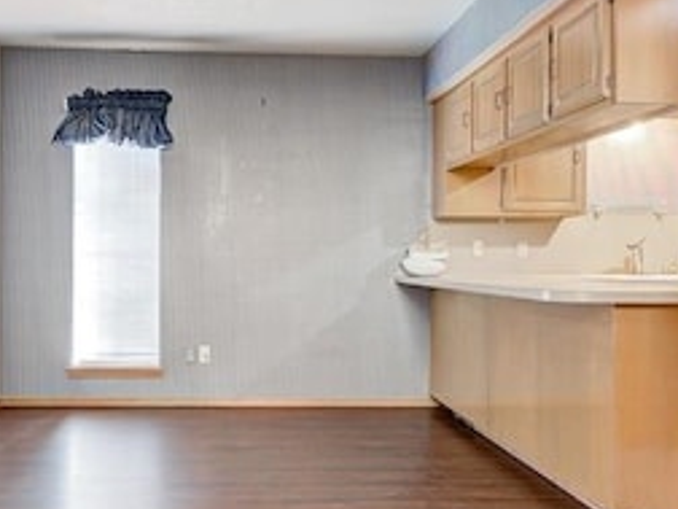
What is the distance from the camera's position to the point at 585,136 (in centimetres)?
469

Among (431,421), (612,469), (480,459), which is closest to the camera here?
(612,469)

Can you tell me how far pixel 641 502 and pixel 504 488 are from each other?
0.79m

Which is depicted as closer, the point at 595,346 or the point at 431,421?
the point at 595,346

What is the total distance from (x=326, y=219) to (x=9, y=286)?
237cm

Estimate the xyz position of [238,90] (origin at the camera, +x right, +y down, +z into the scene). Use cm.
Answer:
(-76, -120, 587)

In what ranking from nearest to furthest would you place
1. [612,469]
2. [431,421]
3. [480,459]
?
[612,469], [480,459], [431,421]

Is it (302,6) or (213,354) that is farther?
(213,354)

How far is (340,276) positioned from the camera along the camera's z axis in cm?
599

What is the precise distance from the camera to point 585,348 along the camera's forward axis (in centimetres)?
353

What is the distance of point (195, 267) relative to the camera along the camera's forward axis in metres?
5.80

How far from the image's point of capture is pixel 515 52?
4.43m

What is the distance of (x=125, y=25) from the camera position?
507 centimetres

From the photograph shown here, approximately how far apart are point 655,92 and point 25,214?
13.7 ft

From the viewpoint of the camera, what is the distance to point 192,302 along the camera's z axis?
580 cm

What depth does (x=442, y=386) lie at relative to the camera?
5.70 meters

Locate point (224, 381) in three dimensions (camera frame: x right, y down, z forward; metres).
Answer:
(-0.86, 0.92, 5.83)

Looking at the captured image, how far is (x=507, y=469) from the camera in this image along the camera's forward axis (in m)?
4.34

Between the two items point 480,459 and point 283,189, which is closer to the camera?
point 480,459

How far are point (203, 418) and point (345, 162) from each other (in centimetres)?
212

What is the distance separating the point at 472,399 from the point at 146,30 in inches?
123

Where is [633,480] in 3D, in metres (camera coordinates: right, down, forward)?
(1.11, 0.87, 3.29)

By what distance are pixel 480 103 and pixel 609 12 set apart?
1638 millimetres
